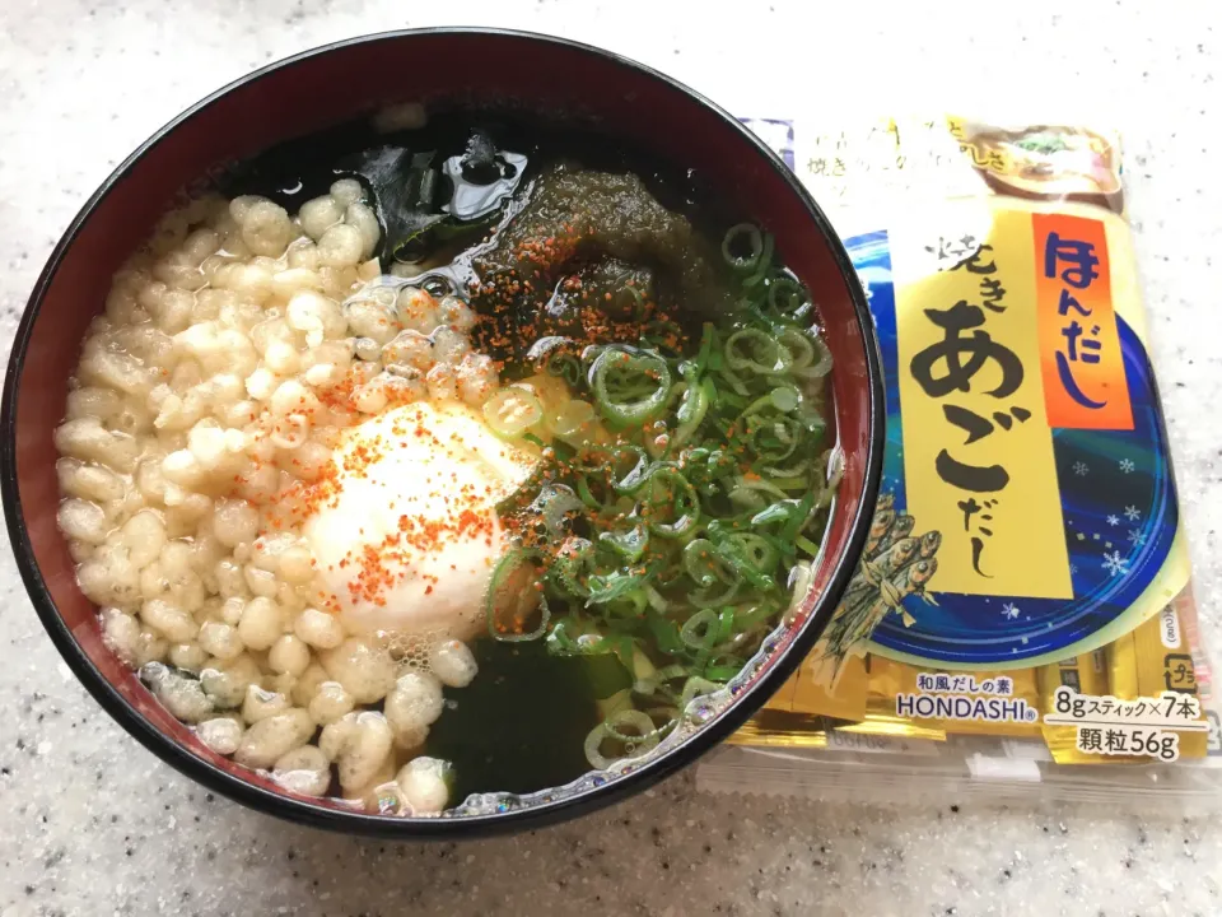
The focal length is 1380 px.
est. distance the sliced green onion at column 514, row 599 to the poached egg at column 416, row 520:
0.025 metres.
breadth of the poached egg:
0.047 metres.
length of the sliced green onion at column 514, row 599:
0.018 metres.
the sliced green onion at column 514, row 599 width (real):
0.012 metres.
